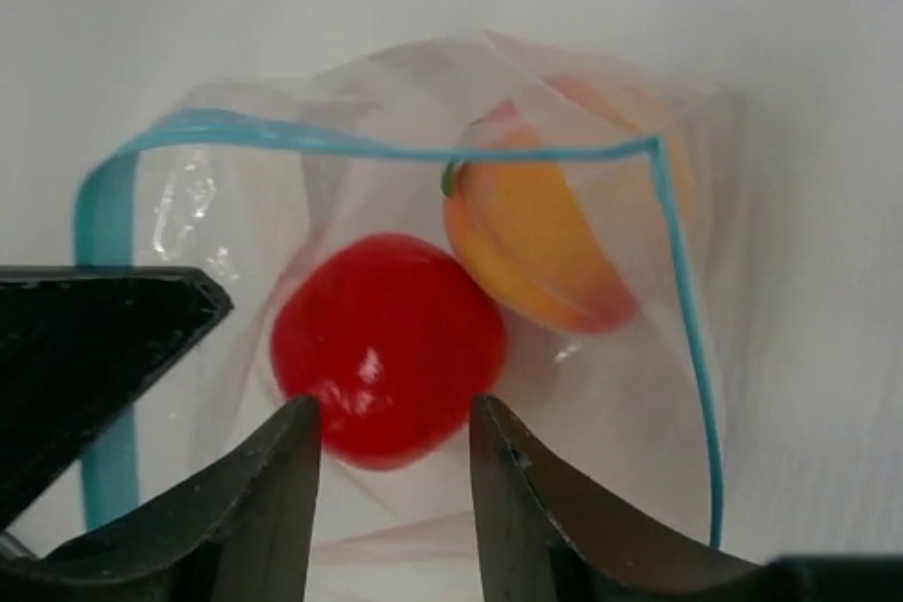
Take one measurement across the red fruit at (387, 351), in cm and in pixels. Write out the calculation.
Physical span ≈ 7.4 cm
Opposite edges: (315, 270), (458, 430)
Apparent span = √((458 - 315)² + (430 - 270)²) = 215 px
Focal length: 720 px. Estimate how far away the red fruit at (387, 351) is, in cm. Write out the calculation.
Distance from the camera = focal length · physical span / apparent span = 720 · 7.4 / 215 = 24.8 cm
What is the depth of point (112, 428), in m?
0.153
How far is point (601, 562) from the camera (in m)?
0.067
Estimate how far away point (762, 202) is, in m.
0.233
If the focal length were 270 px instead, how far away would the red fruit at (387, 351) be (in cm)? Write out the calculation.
Distance from the camera = focal length · physical span / apparent span = 270 · 7.4 / 215 = 9.3 cm
